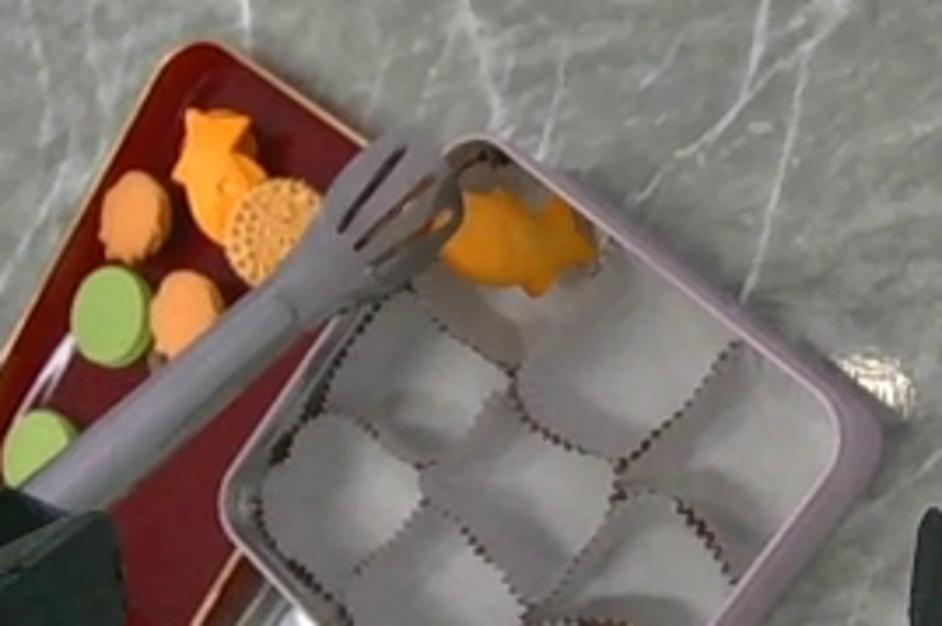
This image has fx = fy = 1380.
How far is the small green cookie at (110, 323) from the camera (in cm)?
62.0
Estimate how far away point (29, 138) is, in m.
0.668
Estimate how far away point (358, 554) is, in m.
0.535
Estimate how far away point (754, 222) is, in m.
0.499
